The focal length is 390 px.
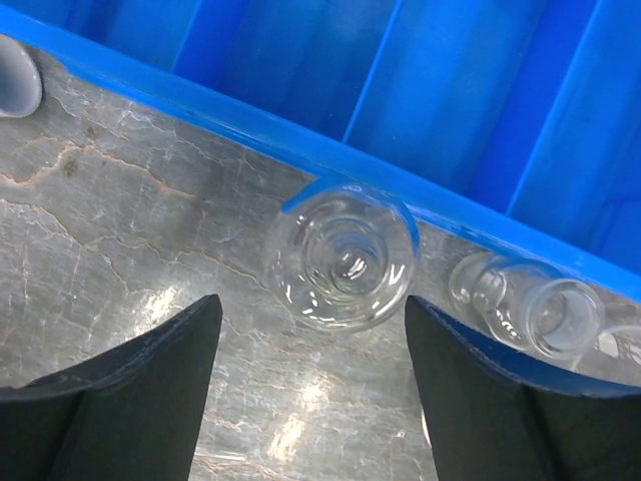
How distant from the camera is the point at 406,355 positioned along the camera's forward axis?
0.245 m

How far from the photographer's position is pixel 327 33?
22.6 centimetres

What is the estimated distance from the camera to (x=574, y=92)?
0.234 m

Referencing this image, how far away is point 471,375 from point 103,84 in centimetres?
24.1

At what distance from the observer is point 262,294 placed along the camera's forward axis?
240 millimetres

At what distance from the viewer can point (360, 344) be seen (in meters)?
0.244

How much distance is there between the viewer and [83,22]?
0.219 meters

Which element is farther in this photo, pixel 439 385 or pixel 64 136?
pixel 64 136

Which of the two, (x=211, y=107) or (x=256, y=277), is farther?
(x=256, y=277)

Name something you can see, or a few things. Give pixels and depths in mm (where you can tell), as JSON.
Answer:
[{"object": "blue tray", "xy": [472, 90], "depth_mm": 231}, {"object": "clear glass beaker", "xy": [341, 256]}]

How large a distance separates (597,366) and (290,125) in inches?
9.76

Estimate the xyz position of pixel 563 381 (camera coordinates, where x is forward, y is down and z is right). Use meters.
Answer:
(0.065, 0.023, 0.041)

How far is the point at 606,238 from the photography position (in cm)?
22.7

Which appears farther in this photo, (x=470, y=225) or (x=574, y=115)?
(x=574, y=115)

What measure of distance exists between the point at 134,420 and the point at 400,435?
0.218m

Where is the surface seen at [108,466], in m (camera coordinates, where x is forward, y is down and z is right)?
(0.066, 0.038, -0.036)

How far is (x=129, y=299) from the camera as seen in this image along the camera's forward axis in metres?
0.238

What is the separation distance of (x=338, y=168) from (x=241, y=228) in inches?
4.05
